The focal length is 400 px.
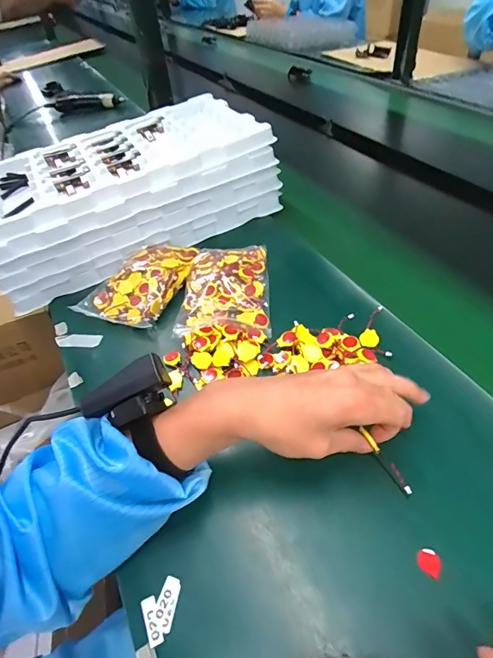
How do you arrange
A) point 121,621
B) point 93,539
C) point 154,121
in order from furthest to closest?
point 154,121, point 121,621, point 93,539

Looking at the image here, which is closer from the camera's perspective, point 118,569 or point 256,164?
point 118,569

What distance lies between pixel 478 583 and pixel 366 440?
0.392 feet

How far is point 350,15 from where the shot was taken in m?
1.614

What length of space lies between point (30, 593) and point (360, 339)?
37.0cm

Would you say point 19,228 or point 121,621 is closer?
point 121,621

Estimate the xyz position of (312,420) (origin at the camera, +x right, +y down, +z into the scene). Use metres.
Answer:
(0.048, 0.067, 0.290)

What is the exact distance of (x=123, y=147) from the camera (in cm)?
64.3

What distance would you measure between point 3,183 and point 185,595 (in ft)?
2.135

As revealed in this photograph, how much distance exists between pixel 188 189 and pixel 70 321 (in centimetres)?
24.4

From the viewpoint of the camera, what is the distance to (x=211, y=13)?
2.117 m

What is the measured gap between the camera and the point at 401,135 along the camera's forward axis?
3.665 ft

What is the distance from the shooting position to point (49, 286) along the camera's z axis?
56.2cm

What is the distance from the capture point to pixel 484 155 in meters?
0.912

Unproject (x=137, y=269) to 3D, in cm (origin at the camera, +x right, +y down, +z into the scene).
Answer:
(-14.8, -8.0, 54.0)

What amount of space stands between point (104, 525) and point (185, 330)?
0.225 m

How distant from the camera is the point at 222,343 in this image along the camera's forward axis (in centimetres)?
45.7

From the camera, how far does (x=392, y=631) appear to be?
0.268 m

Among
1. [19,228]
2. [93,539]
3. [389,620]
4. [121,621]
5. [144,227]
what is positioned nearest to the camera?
[389,620]

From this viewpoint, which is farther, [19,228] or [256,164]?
[256,164]

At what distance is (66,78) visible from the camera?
1514 millimetres

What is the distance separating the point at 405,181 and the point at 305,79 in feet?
1.831

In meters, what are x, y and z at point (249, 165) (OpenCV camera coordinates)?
(0.005, -0.238, 0.584)
